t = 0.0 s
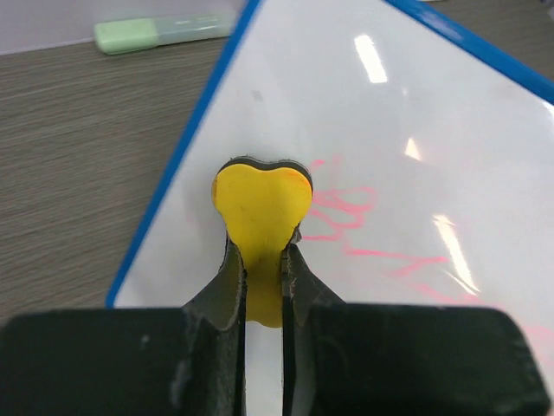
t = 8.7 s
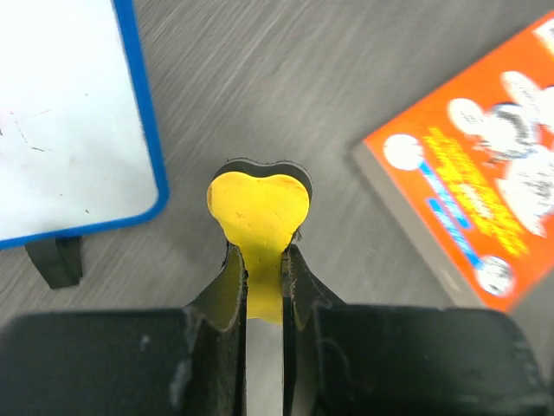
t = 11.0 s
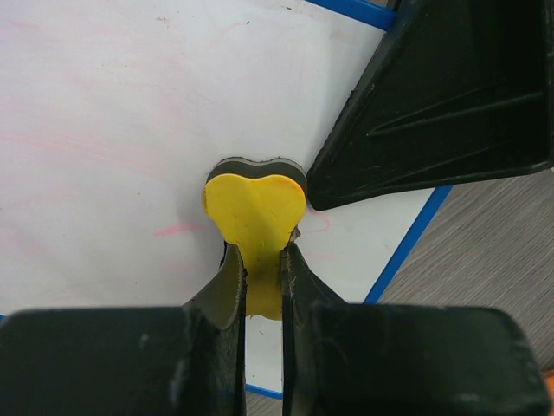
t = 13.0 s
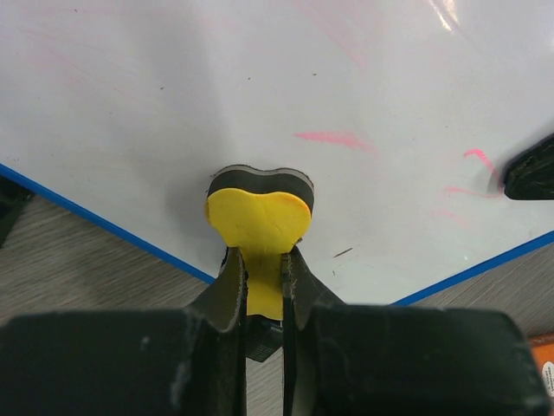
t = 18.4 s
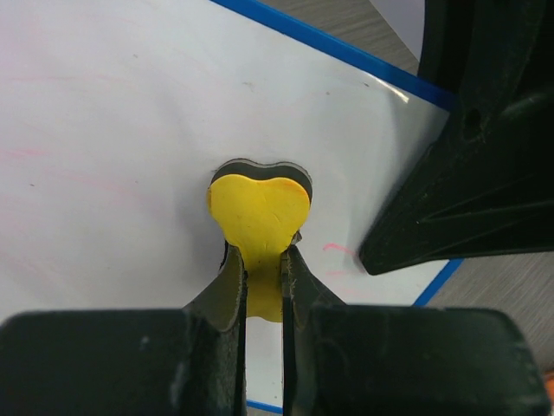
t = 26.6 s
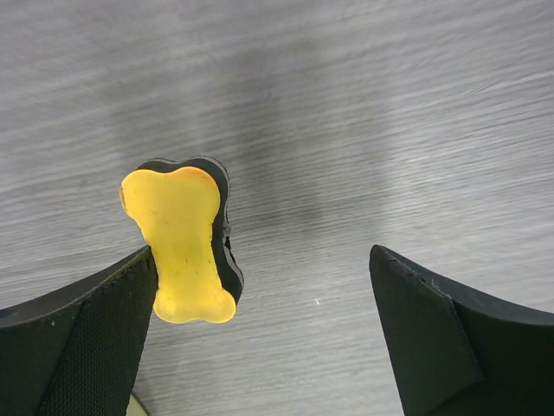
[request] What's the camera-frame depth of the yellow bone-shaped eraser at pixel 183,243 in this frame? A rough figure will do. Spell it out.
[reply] one hundred thirty-three millimetres
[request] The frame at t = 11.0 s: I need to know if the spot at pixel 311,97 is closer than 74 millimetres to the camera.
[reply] no
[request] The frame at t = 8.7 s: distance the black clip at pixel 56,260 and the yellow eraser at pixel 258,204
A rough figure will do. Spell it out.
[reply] one hundred twelve millimetres
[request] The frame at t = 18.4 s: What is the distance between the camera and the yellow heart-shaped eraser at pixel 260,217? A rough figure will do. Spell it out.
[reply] one hundred twenty-four millimetres
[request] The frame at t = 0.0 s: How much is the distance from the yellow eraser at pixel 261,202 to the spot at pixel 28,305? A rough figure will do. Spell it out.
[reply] one hundred seventy-nine millimetres
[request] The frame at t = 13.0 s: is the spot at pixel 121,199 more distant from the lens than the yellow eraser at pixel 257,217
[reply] yes
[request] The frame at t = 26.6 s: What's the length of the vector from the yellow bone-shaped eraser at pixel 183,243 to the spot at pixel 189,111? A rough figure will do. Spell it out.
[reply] eighty-five millimetres
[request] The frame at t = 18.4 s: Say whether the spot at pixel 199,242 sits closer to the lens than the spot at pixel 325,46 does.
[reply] no
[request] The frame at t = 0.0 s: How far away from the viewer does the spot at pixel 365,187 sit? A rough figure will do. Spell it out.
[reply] one hundred fifty millimetres
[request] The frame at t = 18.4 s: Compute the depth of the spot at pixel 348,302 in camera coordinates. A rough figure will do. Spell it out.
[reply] one hundred seventy millimetres
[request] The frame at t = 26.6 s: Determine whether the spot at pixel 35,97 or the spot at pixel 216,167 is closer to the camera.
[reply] the spot at pixel 216,167
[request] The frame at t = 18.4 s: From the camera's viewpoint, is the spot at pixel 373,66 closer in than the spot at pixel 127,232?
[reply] yes
